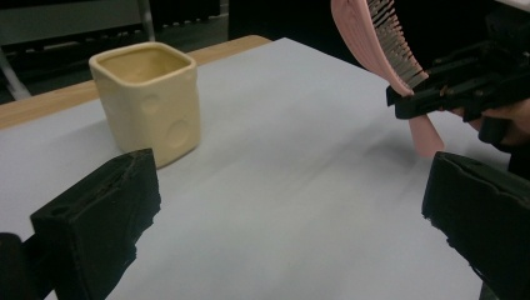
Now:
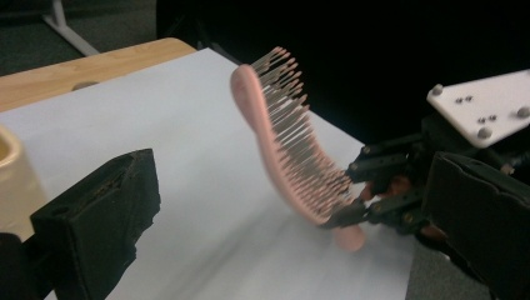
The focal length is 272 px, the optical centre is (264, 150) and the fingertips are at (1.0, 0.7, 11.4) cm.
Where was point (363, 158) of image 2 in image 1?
[436, 65]
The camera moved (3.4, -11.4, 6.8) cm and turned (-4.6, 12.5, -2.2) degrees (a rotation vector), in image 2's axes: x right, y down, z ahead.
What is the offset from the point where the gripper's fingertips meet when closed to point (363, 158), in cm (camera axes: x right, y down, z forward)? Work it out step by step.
In image 1: (436, 65)
Lens distortion: small
Without the rotation = (436, 65) rotated by (4.6, -12.5, 2.2) degrees = (368, 56)
Disparity in y = 56 - 158 = -102 px
Pixels from centre = 56 - 150 = -94 px
Depth = (focal length * move down - pixels from centre * move ahead) / disparity = (272 * (-11.4) - (-94) * 6.8) / (-102) = (-3100.8 - (-639.2)) / (-102) = -2461.6 / (-102) = 24.1 cm
Right of the camera = (x - centre x) * depth / focal length = (363 - 264) * 24.1 / 272 = 8.8 cm
Down from the camera = (y - centre y) * depth / focal length = (158 - 150) * 24.1 / 272 = 0.7 cm
Offset = (right, down, depth) - fingertips = (8.8, 0.7, 24.1) - (1.0, 0.7, 11.4) = (7.8, 0.0, 12.7) cm
Would closing now pinch that exact spot? no
